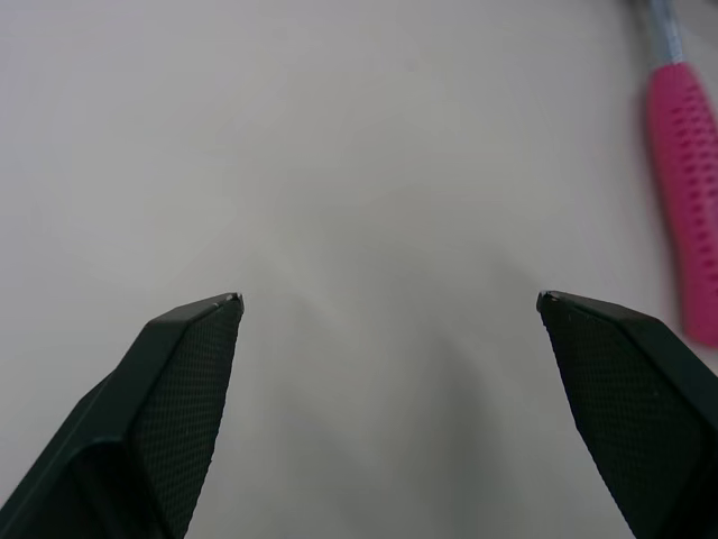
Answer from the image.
Please determine how far apart the surface at column 585, row 434 and the surface at column 578, row 377 are. Round it. Write numbers in words.

one centimetre

I'm checking: the surface at column 578, row 377 further than 3 centimetres from the camera?

yep

Please report the distance between the lens and the surface at column 638, row 80. Round it. Write numbers in words.

sixteen centimetres

Depth check: which is nearer the camera, the surface at column 447, row 437 or the surface at column 229, row 357?

the surface at column 229, row 357

Determine whether the surface at column 645, row 134 is positioned at a distance of less than 9 centimetres from the camera.

nope

Tell me if the surface at column 687, row 335 is nearer to the camera than 9 centimetres.

nope

What distance separates the surface at column 585, row 434 from the camera? Round it. Write numbers in words.

eight centimetres

